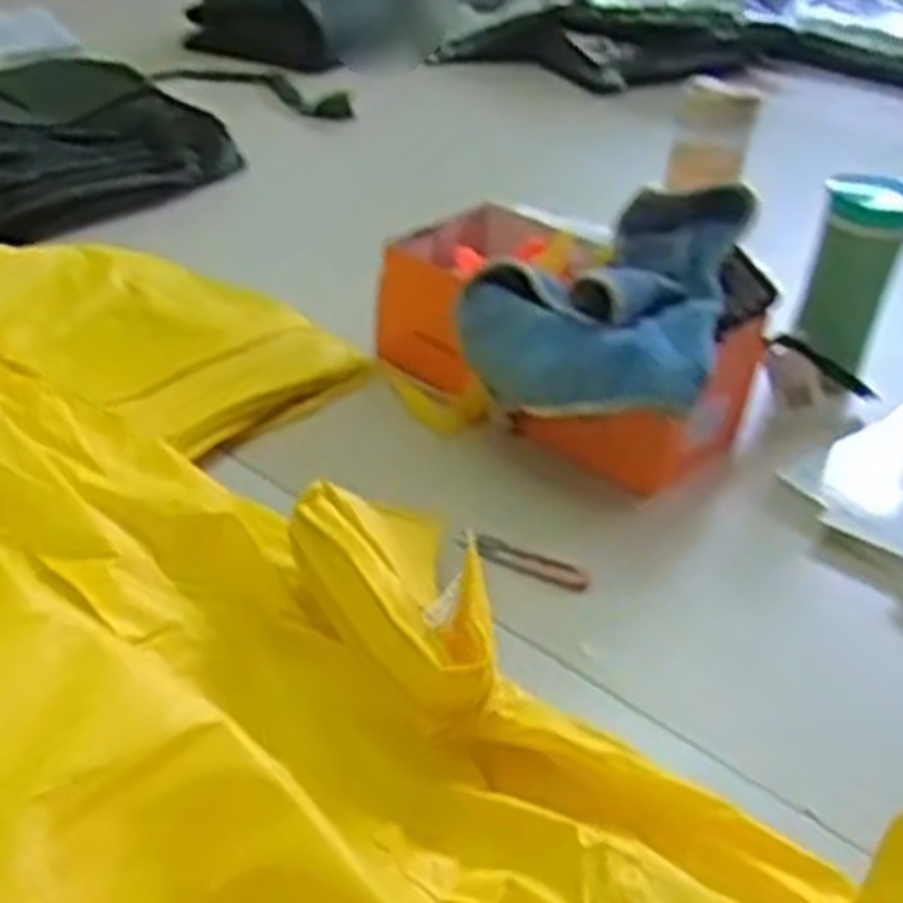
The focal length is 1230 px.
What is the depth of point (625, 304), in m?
0.908
